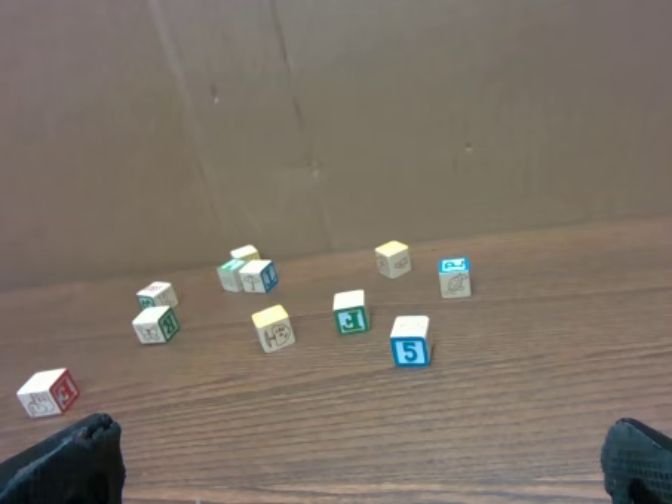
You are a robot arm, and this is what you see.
Operator: In this image, is the green-faced cube at 350,312 less than 270 millimetres from the tips of the fingers?
Robot: No.
Operator: In this image, is the cream cube at 393,257 less than 980 millimetres from the tips of the fingers?
Robot: Yes.
Operator: In this image, is the yellow cube at 270,319 less than 700 millimetres from the tips of the fingers?
Robot: Yes.
